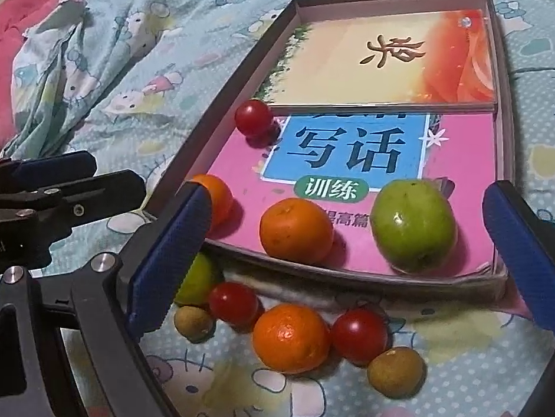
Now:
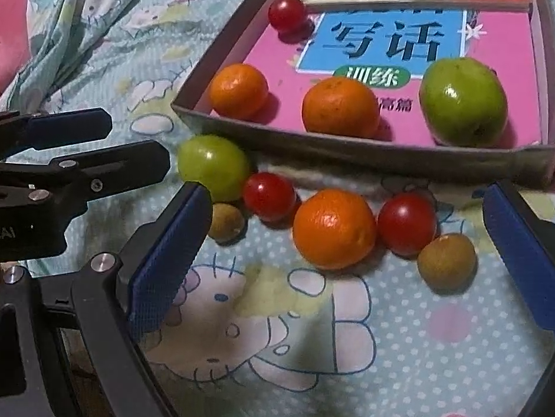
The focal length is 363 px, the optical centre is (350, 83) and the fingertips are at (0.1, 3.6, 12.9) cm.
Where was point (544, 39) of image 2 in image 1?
[505, 146]
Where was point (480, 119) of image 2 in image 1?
[425, 250]
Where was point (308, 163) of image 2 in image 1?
[269, 276]
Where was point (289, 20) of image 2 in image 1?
[254, 126]
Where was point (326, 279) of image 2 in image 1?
[287, 379]
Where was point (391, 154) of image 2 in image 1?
[341, 279]
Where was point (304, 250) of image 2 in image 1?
[262, 357]
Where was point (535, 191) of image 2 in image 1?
[483, 308]
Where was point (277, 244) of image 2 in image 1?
[241, 346]
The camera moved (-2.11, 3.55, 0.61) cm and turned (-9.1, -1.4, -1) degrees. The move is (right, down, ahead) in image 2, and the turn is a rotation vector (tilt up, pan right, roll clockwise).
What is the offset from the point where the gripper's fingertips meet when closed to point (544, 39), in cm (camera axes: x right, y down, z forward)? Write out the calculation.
Same point in image 1: (505, 146)
Lens distortion: too large to triangulate
Estimated depth ≈ 19.9 cm
Right of the camera ≈ 11.9 cm
Down from the camera ≈ -2.7 cm
Offset = (right, down, depth) − fingertips = (11.9, -2.7, 19.9) − (0.1, 3.6, 12.9) = (11.8, -6.3, 7.0) cm
Would closing now pinch that exact spot? no
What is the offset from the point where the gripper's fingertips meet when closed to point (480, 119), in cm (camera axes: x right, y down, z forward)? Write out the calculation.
Same point in image 1: (425, 250)
Lens distortion: too large to triangulate
Estimated depth ≈ 15.5 cm
Right of the camera ≈ 5.9 cm
Down from the camera ≈ 1.6 cm
Offset = (right, down, depth) − fingertips = (5.9, 1.6, 15.5) − (0.1, 3.6, 12.9) = (5.8, -2.0, 2.6) cm
Would closing now pinch that exact spot? no
